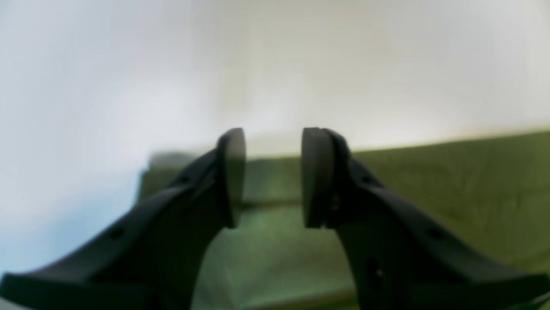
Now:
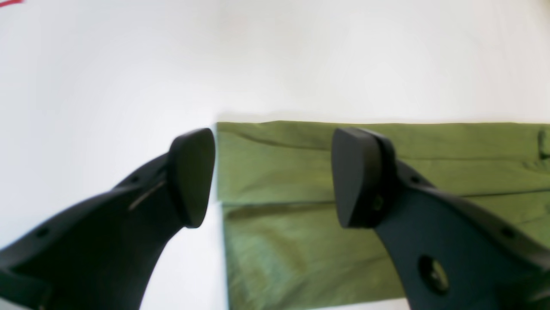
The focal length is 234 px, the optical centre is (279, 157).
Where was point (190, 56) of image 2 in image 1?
[93, 21]
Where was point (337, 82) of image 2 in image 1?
[348, 56]
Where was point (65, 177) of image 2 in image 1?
out of view
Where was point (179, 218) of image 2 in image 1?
on the gripper
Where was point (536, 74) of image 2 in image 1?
out of view
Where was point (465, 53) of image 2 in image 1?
out of view
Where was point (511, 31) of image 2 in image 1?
out of view
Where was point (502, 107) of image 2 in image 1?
out of view
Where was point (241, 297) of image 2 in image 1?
out of view
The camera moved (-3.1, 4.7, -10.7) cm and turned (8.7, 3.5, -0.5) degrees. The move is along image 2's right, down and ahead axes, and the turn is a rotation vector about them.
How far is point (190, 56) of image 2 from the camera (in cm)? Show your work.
In image 1: (93, 21)
Lens distortion: small
Corrected for the turn = (93, 21) rotated by (-8.7, -3.5, 0.5) degrees = (85, 58)
Disparity in x = 85 - 190 = -105 px
Pixels from centre = 85 - 279 = -194 px
Depth = (focal length × move right - pixels from centre × move ahead) / disparity = (234 × (-3.1) - (-194) × (-10.7)) / (-105) = (-725.4 - 2075.8) / (-105) = -2801.2 / (-105) = 26.7 cm
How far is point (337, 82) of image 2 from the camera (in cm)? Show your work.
In image 1: (348, 56)
Lens distortion: small
Corrected for the turn = (348, 56) rotated by (-8.7, -3.5, 0.5) degrees = (330, 98)
Disparity in y = 98 - 82 = 16 px
Pixels from centre = 98 - 157 = -59 px
Depth = (focal length × move down - pixels from centre × move ahead) / disparity = (234 × 4.7 - (-59) × (-10.7)) / 16 = (1099.8 - 631.3) / 16 = 468.5 / 16 = 29.3 cm
